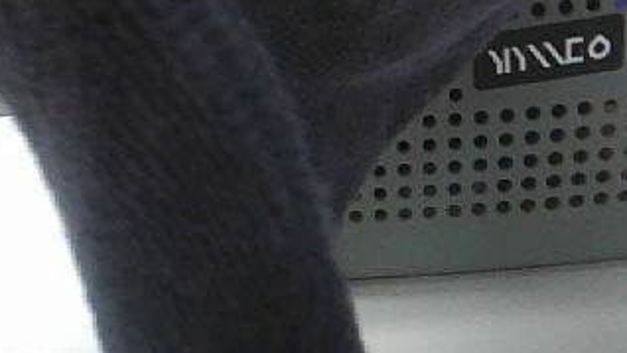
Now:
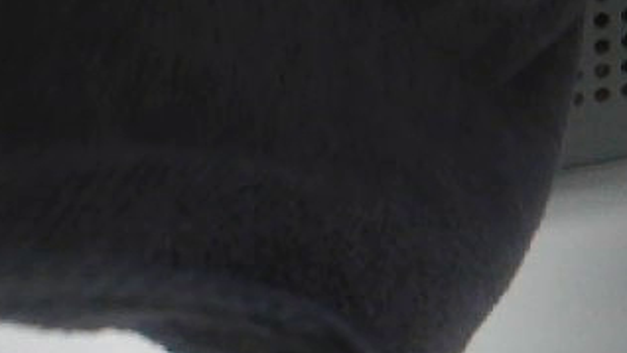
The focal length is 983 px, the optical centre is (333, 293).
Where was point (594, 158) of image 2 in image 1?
[472, 270]
